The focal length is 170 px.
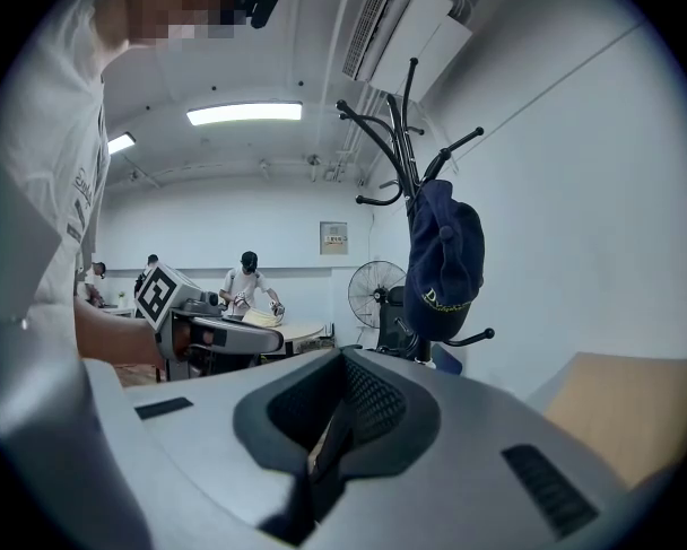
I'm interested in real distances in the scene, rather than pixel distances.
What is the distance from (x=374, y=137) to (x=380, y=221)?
2.399 metres

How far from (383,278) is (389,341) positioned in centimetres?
74.9

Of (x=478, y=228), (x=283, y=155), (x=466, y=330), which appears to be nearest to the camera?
(x=478, y=228)

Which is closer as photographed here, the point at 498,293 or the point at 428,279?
the point at 428,279

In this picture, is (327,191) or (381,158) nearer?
(381,158)

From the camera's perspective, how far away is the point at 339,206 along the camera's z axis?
284.4 cm

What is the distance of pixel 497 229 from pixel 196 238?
11.838ft

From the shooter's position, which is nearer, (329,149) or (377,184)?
(329,149)

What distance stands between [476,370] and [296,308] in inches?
91.26

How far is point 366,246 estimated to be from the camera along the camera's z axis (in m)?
2.903

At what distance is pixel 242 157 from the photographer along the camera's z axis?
6.912ft

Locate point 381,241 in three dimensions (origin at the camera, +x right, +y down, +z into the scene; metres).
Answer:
(0.581, -0.520, 2.550)

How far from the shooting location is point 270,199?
8.314ft

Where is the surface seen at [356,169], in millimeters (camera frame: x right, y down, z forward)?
(223, -1817, 2655)

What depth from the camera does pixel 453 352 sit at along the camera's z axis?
1247mm

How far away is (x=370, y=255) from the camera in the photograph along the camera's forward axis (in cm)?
291.4

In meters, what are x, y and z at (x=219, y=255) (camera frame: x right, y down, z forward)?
(-1.901, -0.283, 2.285)

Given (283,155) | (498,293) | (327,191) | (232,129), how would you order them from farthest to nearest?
(327,191)
(283,155)
(232,129)
(498,293)

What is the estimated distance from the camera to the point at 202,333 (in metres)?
0.157

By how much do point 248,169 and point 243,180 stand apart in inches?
7.44

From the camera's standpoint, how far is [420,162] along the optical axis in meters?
1.514

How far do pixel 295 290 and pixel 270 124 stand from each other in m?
2.391

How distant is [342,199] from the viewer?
113.17 inches
